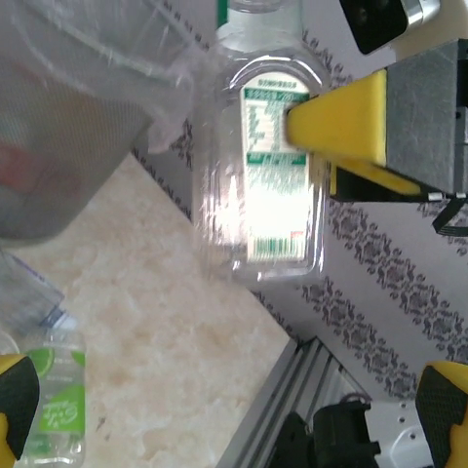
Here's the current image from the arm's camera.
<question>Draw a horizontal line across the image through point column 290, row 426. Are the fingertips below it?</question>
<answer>no</answer>
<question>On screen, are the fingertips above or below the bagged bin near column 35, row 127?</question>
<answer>below</answer>
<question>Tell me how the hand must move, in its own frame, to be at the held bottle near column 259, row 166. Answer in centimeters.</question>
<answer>1.3 to the right; 2.9 up; 8.5 forward</answer>
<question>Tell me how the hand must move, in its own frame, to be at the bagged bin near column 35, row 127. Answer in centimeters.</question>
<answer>16.7 to the left; 1.2 up; 27.1 forward</answer>
